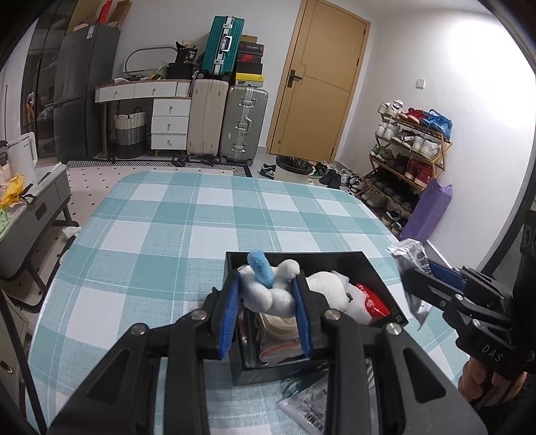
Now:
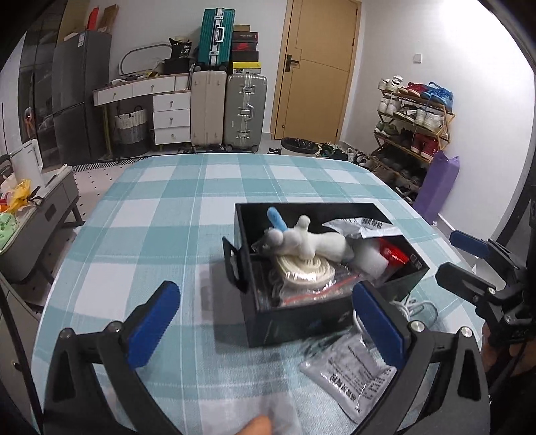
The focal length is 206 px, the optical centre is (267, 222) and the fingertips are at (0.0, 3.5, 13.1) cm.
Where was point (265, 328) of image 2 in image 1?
[249, 377]
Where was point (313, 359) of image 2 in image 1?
[290, 399]
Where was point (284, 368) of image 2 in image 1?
[264, 405]
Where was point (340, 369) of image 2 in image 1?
[314, 408]
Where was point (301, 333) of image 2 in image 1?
[281, 376]
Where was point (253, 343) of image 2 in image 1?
[237, 383]
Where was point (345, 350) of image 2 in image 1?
[320, 393]
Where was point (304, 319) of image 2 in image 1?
[284, 370]
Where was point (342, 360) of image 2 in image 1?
[317, 401]
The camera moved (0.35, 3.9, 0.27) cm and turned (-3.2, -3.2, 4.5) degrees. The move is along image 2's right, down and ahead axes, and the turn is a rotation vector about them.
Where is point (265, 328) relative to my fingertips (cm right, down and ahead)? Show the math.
In image 1: (249, 377)
Lens distortion: too large to triangulate
Depth by eye ≈ 13.1 cm
Right of the camera ≈ -0.1 cm
Down from the camera ≈ 7.4 cm
Offset = (right, down, depth) - fingertips = (-0.1, 7.4, 13.1) - (0.0, 3.5, 13.1) = (-0.1, 3.9, 0.0) cm
Would closing now pinch that exact spot? no
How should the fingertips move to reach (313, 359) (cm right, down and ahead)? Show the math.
In image 1: (290, 399)
Lens distortion: too large to triangulate
Depth by eye ≈ 14.6 cm
Right of the camera ≈ 4.0 cm
Down from the camera ≈ 11.8 cm
Offset = (right, down, depth) - fingertips = (4.0, 11.8, 14.6) - (0.0, 3.5, 13.1) = (4.0, 8.3, 1.5) cm
Would closing now pinch that exact spot? no
